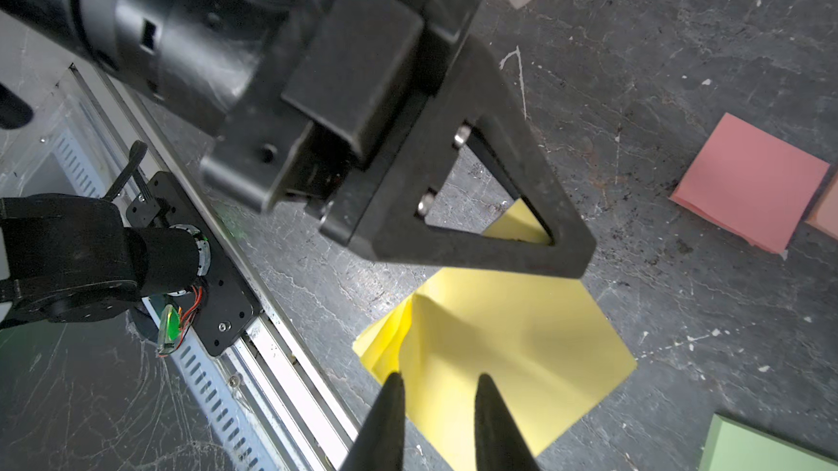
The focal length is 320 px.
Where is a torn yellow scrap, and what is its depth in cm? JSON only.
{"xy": [525, 329], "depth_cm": 12.0}
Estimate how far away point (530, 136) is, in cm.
10.5
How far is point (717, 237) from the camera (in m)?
0.254
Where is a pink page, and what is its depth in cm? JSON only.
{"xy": [750, 181], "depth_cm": 24.9}
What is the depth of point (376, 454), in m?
0.065
